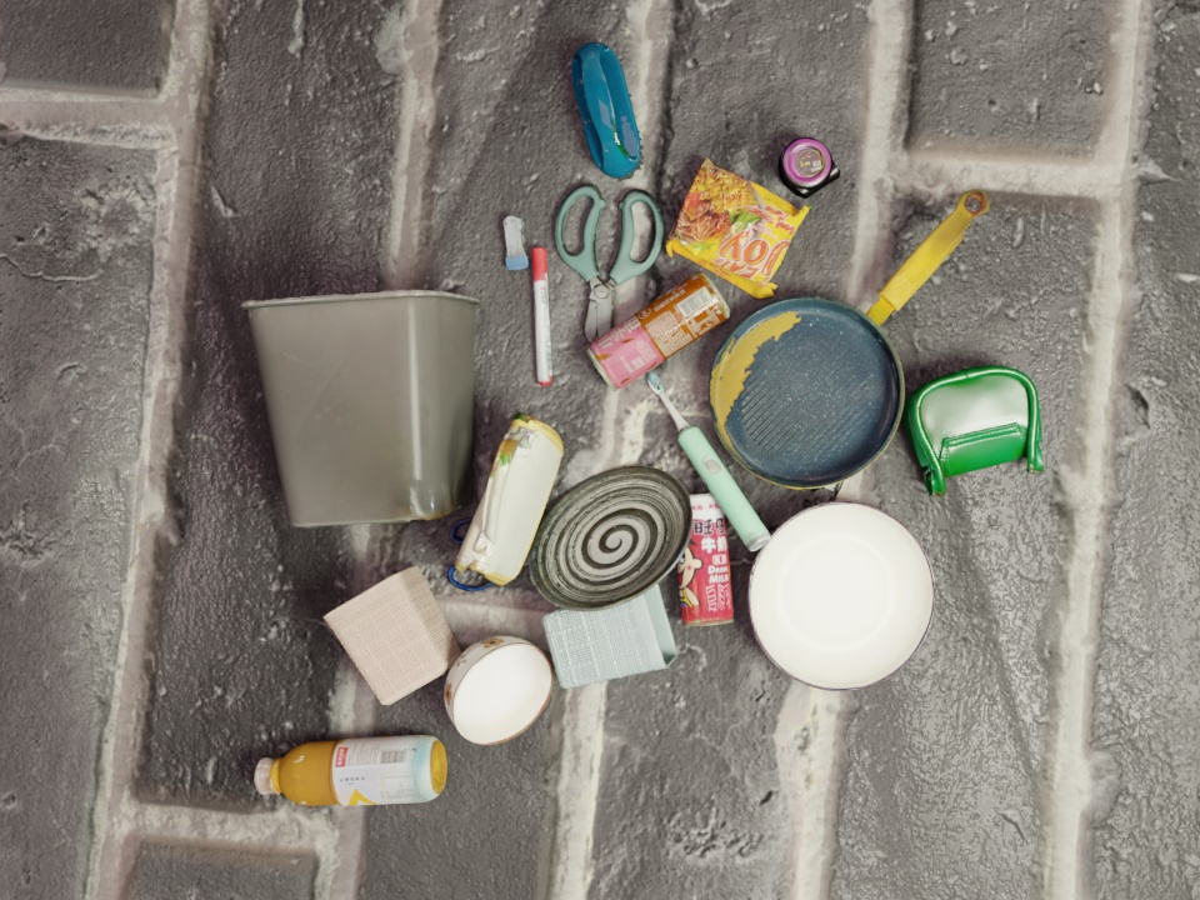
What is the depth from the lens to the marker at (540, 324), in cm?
121.1
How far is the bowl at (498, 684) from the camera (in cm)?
117.1
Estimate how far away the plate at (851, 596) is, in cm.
116.5
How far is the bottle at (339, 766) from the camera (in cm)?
118.3
